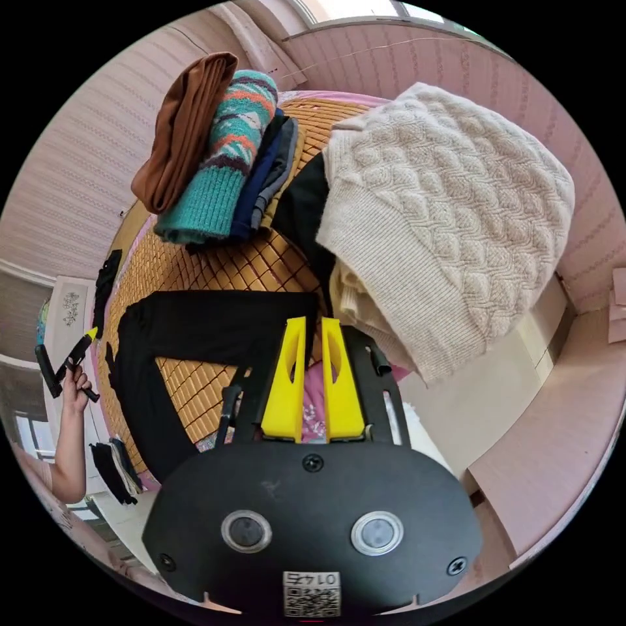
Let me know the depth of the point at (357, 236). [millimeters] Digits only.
150
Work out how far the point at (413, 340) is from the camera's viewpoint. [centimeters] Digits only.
15.4
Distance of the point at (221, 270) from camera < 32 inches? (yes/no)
Yes.
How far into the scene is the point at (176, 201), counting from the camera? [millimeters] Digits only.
205
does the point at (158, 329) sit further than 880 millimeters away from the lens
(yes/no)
No.
